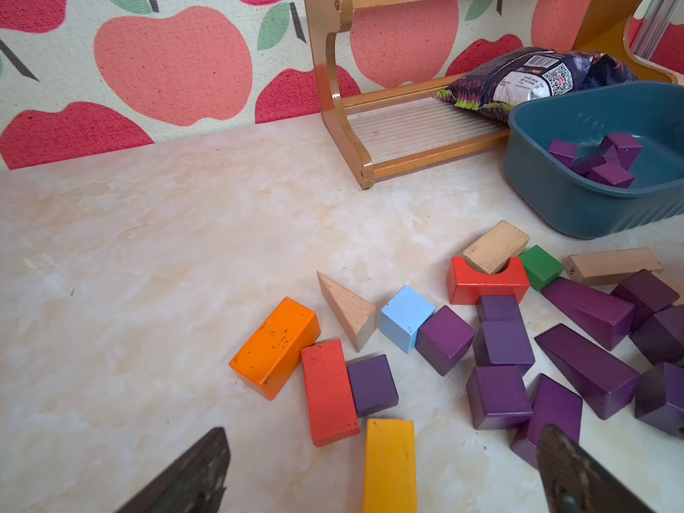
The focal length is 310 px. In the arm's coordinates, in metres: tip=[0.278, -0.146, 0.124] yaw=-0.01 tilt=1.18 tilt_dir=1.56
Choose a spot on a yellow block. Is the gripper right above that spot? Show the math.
Yellow block: pixel (390, 480)
Spot straight below the gripper: (381, 486)
Offset right in the picture ≈ 0.005 m
Offset up in the picture ≈ 0.003 m
Picture right, in the arm's axes = (cos(yaw), sin(yaw)) = (cos(-0.01), sin(-0.01)) = (1.000, -0.010)
Picture up, in the arm's axes = (-sin(yaw), cos(yaw)) = (0.010, 1.000)
Move = offset right × picture right + offset up × picture up = 0.005 × (1.000, -0.010) + 0.003 × (0.010, 1.000) = (0.005, 0.003) m
New position = tip + move = (0.278, -0.146) + (0.005, 0.003) = (0.283, -0.143) m
Length of the move = √(0.005² + 0.003²) = 0.006 m
Lined up (within 0.02 m)? 0.006 < 0.02, so yes
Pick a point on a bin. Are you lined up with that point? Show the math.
Bin: pixel (608, 207)
Spot straight below the gripper: (381, 486)
Offset right in the picture ≈ 0.196 m
Offset up in the picture ≈ 0.181 m
Picture right, in the arm's axes = (cos(yaw), sin(yaw)) = (cos(-0.01), sin(-0.01)) = (1.000, -0.010)
Picture up, in the arm's axes = (-sin(yaw), cos(yaw)) = (0.010, 1.000)
Move = offset right × picture right + offset up × picture up = 0.196 × (1.000, -0.010) + 0.181 × (0.010, 1.000) = (0.198, 0.179) m
New position = tip + move = (0.278, -0.146) + (0.198, 0.179) = (0.476, 0.033) m
Length of the move = √(0.198² + 0.179²) = 0.267 m
Lined up (within 0.02 m)? 0.267 ≥ 0.02, so no
